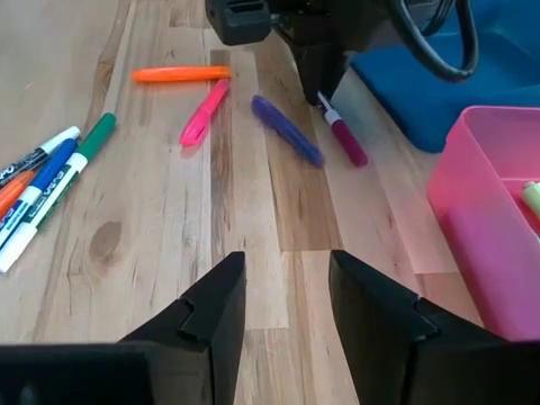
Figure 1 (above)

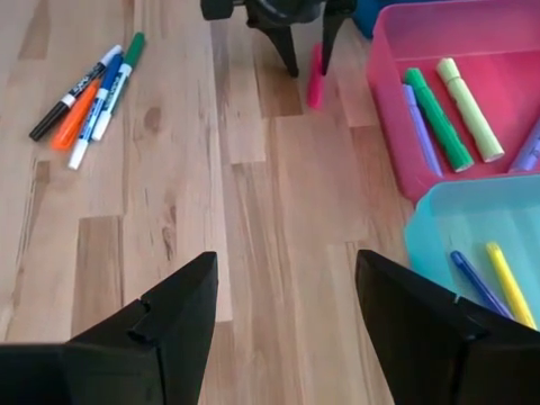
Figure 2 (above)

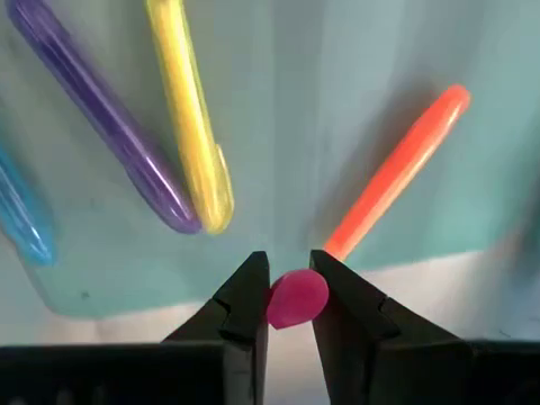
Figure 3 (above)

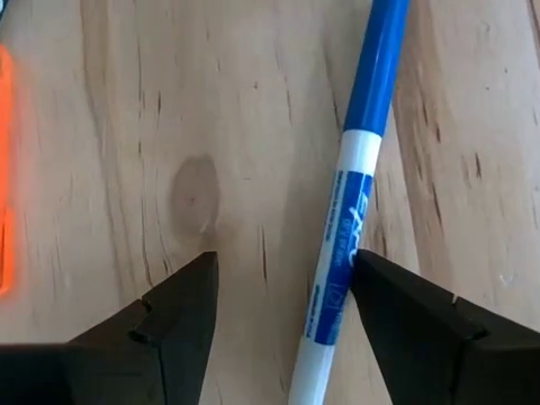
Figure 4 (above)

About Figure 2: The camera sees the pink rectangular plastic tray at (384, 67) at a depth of 34.3 centimetres.
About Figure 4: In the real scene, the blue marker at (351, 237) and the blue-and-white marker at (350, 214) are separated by 0.5 centimetres, point to point.
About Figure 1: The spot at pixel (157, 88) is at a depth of 31.8 centimetres.
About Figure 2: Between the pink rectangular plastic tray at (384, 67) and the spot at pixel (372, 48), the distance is 3.6 centimetres.
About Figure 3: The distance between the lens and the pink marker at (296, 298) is 8.3 centimetres.
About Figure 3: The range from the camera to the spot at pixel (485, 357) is 3.7 centimetres.
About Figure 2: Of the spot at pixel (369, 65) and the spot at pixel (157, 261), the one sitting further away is the spot at pixel (369, 65).
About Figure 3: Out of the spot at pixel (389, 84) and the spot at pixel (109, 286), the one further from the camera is the spot at pixel (109, 286).
